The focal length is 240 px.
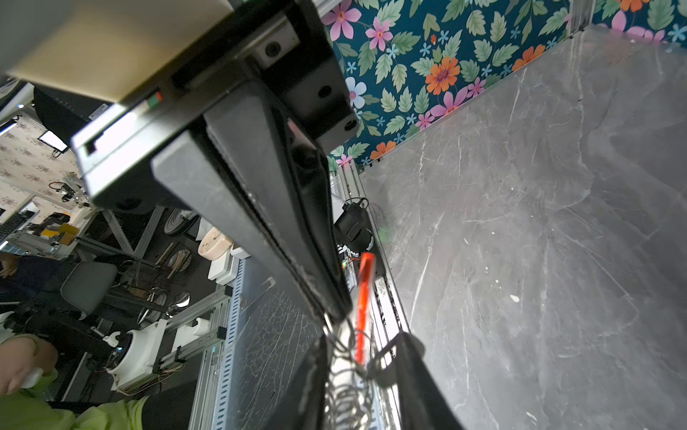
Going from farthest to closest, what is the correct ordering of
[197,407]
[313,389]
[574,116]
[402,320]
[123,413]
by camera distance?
[123,413] > [197,407] > [574,116] > [402,320] > [313,389]

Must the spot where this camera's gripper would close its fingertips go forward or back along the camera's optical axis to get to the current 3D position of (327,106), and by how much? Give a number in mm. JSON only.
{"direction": "forward", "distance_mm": 23}

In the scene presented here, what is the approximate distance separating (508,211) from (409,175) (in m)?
0.26

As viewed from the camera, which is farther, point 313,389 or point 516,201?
point 516,201

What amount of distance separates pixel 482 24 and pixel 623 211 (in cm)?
53.2

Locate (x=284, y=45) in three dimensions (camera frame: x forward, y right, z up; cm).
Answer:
(8.9, -2.8, 5.6)

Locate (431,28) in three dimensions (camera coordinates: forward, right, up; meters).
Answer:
(0.619, 0.181, 0.431)

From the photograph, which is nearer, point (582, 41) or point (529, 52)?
point (582, 41)

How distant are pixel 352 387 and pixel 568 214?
0.52m

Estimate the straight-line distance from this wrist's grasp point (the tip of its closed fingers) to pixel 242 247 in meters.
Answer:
0.06

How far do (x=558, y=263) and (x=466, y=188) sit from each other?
0.725ft

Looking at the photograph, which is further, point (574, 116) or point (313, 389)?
point (574, 116)

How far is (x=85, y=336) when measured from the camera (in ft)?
2.18

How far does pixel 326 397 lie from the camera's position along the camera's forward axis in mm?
63

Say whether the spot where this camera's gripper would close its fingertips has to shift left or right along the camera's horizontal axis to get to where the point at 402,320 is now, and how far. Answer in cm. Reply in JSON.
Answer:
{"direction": "right", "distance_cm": 8.4}

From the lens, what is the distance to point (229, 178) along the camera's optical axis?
0.08 metres

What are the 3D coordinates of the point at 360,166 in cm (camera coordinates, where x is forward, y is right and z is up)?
(83.6, 0.2, 13.6)

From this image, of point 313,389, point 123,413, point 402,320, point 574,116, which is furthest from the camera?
point 123,413

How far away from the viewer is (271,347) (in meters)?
0.58

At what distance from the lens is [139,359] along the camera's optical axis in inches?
28.22

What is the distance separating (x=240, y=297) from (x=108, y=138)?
753mm

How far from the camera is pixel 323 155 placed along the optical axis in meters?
0.13

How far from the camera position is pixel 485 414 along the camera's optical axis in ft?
1.16

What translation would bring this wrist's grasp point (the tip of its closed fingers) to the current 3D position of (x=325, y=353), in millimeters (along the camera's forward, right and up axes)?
(-16, -10, 6)

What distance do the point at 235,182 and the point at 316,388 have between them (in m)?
0.06

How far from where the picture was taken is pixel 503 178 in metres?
0.53

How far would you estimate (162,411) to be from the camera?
2.162ft
